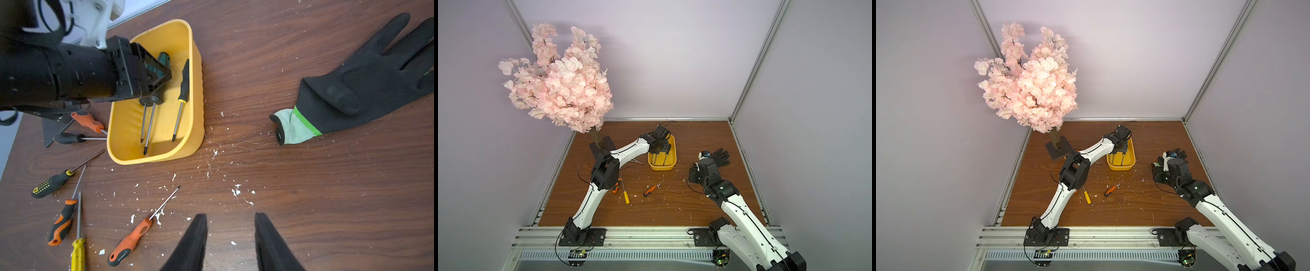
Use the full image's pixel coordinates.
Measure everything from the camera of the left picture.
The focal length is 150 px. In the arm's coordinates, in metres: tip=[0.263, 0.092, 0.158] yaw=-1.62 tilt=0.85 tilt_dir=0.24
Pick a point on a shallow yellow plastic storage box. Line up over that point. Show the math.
Shallow yellow plastic storage box: pixel (197, 112)
Going straight down, the gripper lands at: (259, 207)
Offset right in the image: about -0.083 m
Offset up in the image: about 0.133 m
Image right, in the arm's axes = (cos(yaw), sin(yaw)) = (cos(-1.62), sin(-1.62)) = (-0.049, -0.999)
Image up, in the arm's axes = (-sin(yaw), cos(yaw)) = (0.999, -0.049)
Move = offset right * image right + offset up * image up = -0.083 * (-0.049, -0.999) + 0.133 * (0.999, -0.049) = (0.137, 0.076) m
Target = tip + move = (0.263, 0.092) + (0.137, 0.076) = (0.400, 0.168) m
Distance to move = sqrt(0.137^2 + 0.076^2) = 0.157 m
Lined up to begin with (within 0.02 m)? 0.157 >= 0.02, so no
